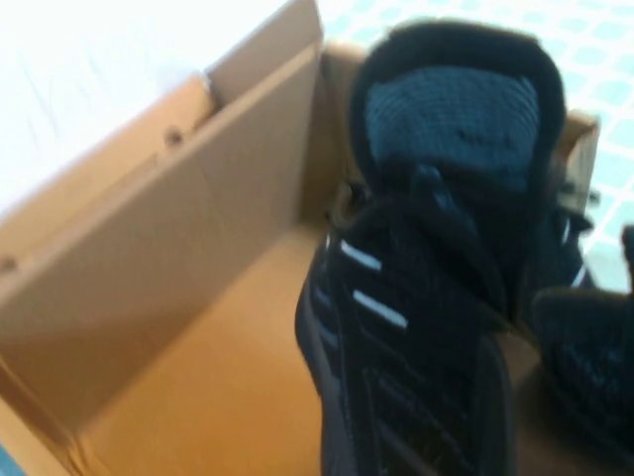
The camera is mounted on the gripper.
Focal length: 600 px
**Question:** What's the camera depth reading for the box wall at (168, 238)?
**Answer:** Around 41.5 cm.

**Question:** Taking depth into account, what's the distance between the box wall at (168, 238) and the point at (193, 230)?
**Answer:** Roughly 2.2 cm in a straight line.

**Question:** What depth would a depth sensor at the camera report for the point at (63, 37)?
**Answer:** Somewhere near 48.6 cm.

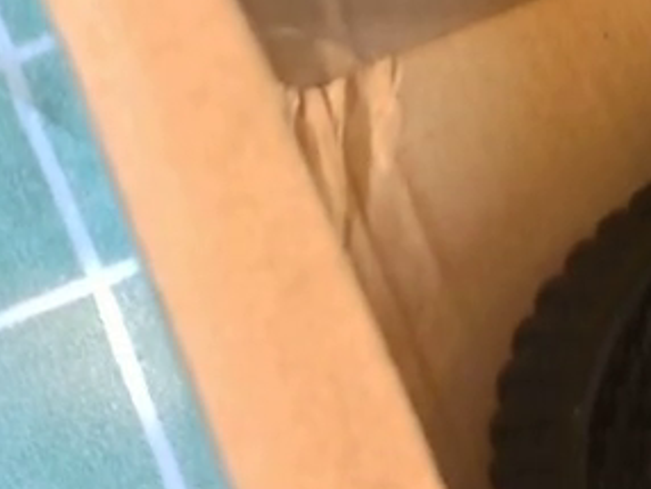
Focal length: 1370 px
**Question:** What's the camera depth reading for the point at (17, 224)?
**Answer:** Around 23.8 cm.

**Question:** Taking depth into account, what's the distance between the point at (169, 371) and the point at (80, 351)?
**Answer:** Roughly 1.5 cm in a straight line.

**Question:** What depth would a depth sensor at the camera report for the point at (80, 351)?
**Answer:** Somewhere near 23.2 cm.

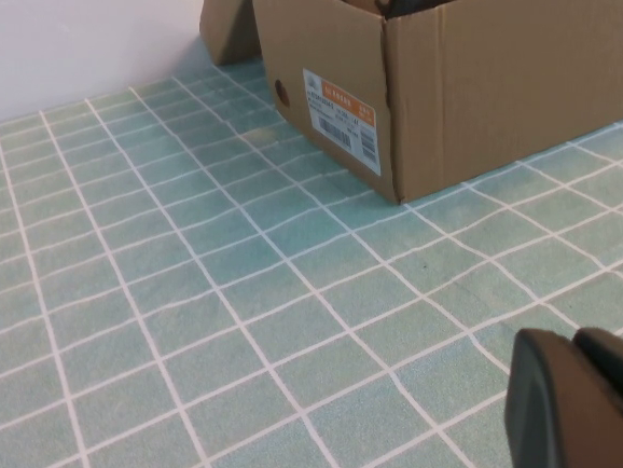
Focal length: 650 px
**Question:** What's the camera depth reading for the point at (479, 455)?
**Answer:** Around 27.1 cm.

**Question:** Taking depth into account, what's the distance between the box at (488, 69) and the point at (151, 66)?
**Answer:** Roughly 41.5 cm in a straight line.

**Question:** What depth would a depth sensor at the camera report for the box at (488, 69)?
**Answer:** Somewhere near 42.2 cm.

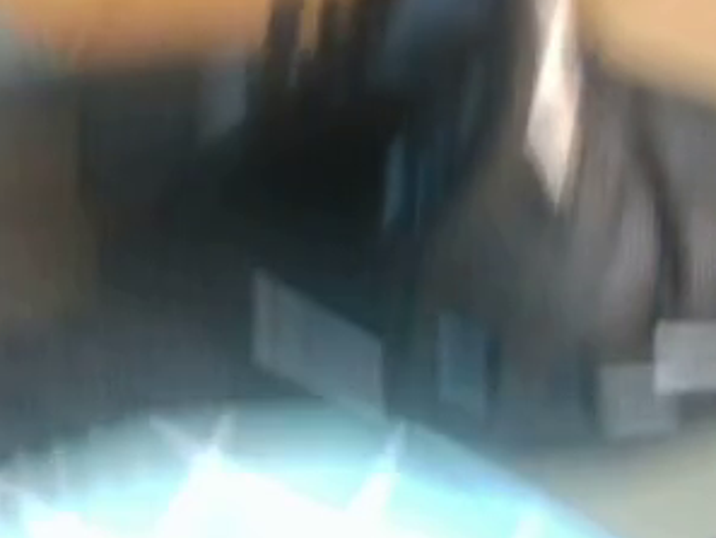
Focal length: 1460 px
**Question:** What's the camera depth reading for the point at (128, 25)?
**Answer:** Around 49.4 cm.

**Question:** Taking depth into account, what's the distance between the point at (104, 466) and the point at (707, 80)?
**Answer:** Roughly 24.7 cm in a straight line.

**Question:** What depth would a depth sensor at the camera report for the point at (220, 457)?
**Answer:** Somewhere near 44.3 cm.

